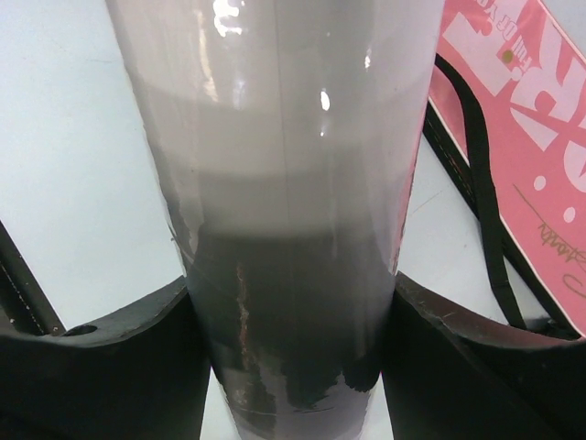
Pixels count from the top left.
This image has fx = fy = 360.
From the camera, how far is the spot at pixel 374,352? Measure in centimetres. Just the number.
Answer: 10.4
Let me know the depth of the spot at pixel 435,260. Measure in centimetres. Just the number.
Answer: 35.3
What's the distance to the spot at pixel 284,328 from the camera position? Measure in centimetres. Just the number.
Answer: 8.0
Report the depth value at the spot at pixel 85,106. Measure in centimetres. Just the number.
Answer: 23.5
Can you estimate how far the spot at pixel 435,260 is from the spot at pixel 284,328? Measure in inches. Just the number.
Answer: 12.1
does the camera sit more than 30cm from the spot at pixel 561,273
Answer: Yes.
